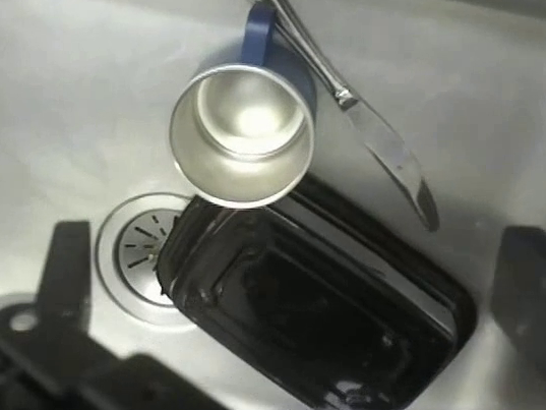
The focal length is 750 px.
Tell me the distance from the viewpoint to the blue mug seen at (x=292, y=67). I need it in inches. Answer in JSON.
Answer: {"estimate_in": 19.0}
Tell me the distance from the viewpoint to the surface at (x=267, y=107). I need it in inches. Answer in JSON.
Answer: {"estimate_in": 21.0}
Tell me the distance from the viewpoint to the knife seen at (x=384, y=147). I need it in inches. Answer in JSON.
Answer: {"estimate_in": 21.2}
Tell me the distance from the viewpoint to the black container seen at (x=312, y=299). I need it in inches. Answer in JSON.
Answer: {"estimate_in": 21.1}
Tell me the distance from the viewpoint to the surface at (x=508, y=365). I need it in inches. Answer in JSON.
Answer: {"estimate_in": 23.1}
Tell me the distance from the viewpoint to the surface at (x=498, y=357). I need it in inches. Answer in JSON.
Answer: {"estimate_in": 23.2}
